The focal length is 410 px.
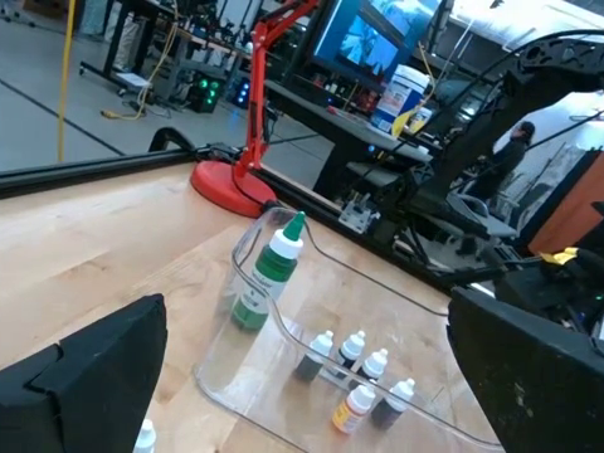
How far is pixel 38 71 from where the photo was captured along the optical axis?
3418 mm

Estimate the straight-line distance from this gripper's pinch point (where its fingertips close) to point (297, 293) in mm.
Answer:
374

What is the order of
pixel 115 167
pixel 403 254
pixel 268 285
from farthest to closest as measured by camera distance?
pixel 403 254, pixel 115 167, pixel 268 285

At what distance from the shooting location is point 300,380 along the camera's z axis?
0.350m

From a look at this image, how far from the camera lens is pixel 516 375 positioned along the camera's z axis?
0.084m

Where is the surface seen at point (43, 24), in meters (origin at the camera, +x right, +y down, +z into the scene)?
(-3.339, -2.613, 4.966)

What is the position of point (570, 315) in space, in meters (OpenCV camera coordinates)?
(0.288, 0.096, 0.461)

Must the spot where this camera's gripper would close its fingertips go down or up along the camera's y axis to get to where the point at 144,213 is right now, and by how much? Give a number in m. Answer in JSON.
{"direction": "up", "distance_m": 0.036}

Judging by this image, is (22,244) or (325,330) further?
(325,330)

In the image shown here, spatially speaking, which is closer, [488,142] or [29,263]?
[29,263]

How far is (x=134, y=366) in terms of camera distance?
82mm

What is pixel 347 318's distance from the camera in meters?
0.484

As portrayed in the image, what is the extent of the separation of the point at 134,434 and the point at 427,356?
1.527 ft

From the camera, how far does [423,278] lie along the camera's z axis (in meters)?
0.724

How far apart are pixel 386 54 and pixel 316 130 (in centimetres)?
50.5

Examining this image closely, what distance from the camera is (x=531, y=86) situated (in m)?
0.579

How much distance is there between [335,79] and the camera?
1.360m

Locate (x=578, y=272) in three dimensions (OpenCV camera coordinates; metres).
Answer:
(0.287, 0.048, 0.449)

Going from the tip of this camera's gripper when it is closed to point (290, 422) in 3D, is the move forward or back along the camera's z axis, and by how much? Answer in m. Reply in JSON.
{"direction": "forward", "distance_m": 0.193}

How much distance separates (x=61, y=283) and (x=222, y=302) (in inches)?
5.69

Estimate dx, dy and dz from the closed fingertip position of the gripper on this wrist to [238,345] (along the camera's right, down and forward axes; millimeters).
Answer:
(-56, 83, 240)

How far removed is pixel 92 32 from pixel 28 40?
39.09 inches

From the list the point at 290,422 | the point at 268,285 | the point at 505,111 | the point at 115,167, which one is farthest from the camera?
the point at 505,111

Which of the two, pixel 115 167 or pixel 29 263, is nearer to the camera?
pixel 29 263

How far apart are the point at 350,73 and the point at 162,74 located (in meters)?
3.335

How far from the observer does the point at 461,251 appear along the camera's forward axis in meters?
0.818

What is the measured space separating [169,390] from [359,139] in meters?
0.889
